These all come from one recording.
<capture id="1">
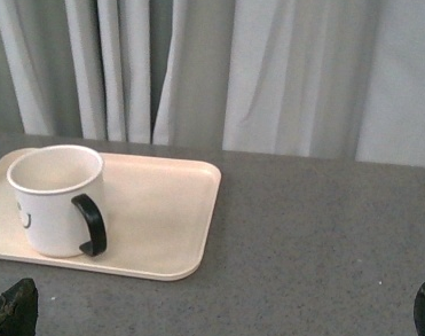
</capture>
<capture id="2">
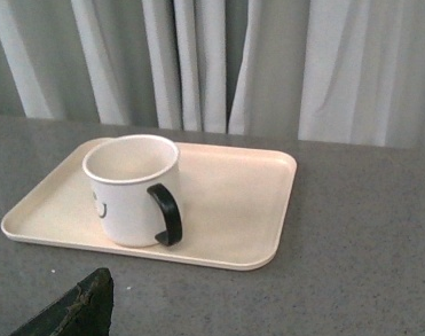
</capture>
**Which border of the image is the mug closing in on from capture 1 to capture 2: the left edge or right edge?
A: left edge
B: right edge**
B: right edge

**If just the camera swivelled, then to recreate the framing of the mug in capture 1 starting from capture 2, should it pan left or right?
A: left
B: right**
B: right

